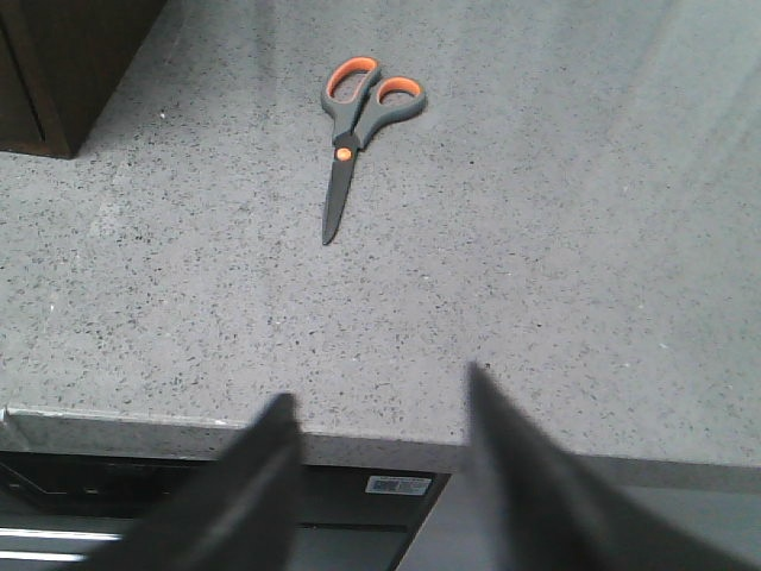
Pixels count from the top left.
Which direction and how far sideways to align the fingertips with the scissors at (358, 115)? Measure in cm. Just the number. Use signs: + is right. -2.0
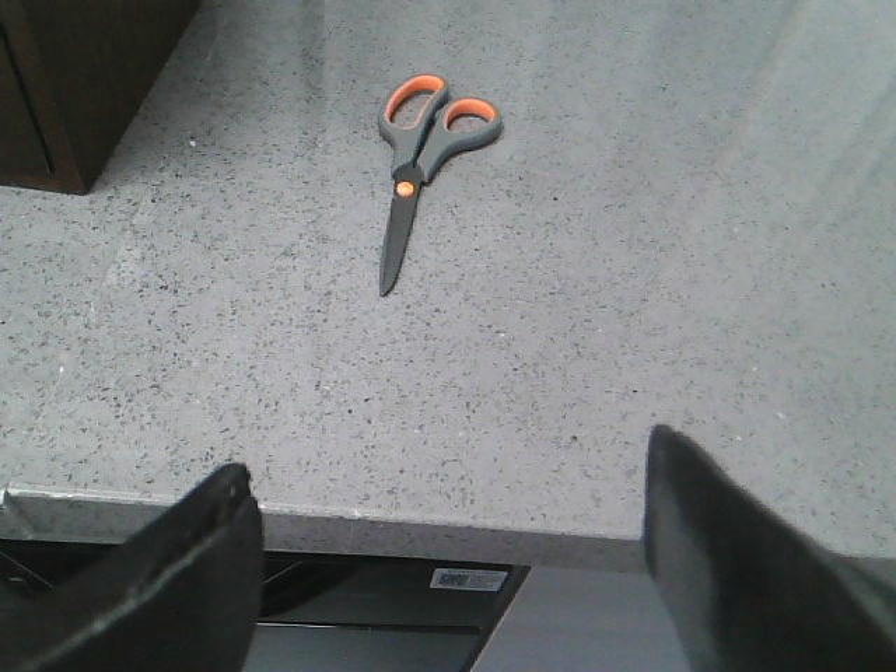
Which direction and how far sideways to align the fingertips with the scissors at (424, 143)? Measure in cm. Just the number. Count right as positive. -1.8
